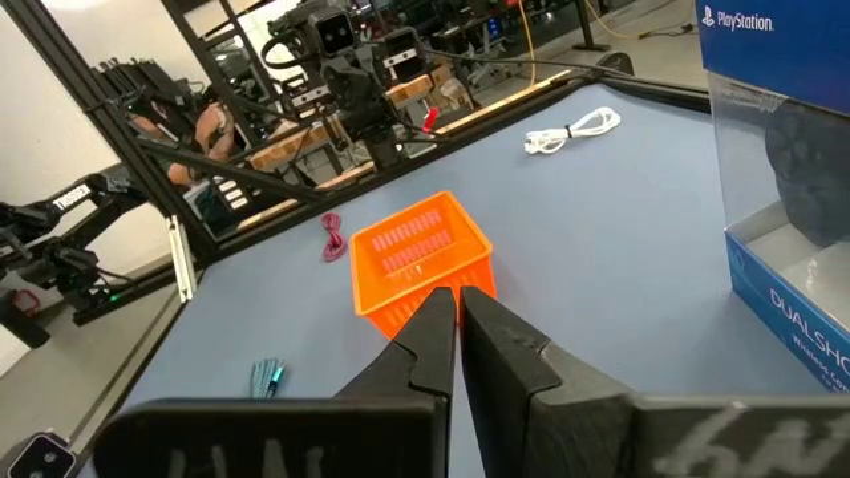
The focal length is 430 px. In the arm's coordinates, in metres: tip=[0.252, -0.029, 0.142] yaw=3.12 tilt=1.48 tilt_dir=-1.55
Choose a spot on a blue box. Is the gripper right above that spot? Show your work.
Blue box: at (774, 44)
Spot straight below the gripper: below the picture
Gap right in the picture ≈ 0.129 m
Gap up in the picture ≈ 0.078 m
Picture right, in the arm's axes = (cos(yaw), sin(yaw)) = (cos(3.12), sin(3.12)) = (-1.000, 0.022)
Picture up, in the arm's axes = (-sin(yaw), cos(yaw)) = (-0.022, -1.000)
Move = gap right × picture right + gap up × picture up = 0.129 × (-1.000, 0.022) + 0.078 × (-0.022, -1.000) = (-0.131, -0.075) m
Goal = tip + move = (0.252, -0.029) + (-0.131, -0.075) = (0.121, -0.104) m
Length of the move = √((-0.131)² + (-0.075)²) = 0.151 m
Lined up (within 0.02 m)? 0.151 ≥ 0.02, so no
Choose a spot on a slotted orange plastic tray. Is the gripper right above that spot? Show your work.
Slotted orange plastic tray: at (423, 251)
Spot straight below the gripper: below the picture
Gap right in the picture ≈ -0.069 m
Gap up in the picture ≈ 0.310 m
Picture right, in the arm's axes = (cos(yaw), sin(yaw)) = (cos(3.12), sin(3.12)) = (-1.000, 0.022)
Picture up, in the arm's axes = (-sin(yaw), cos(yaw)) = (-0.022, -1.000)
Move = gap right × picture right + gap up × picture up = -0.069 × (-1.000, 0.022) + 0.310 × (-0.022, -1.000) = (0.062, -0.312) m
Goal = tip + move = (0.252, -0.029) + (0.062, -0.312) = (0.314, -0.341) m
Length of the move = √(0.062² + (-0.312)²) = 0.318 m
Lined up (within 0.02 m)? 0.318 ≥ 0.02, so no
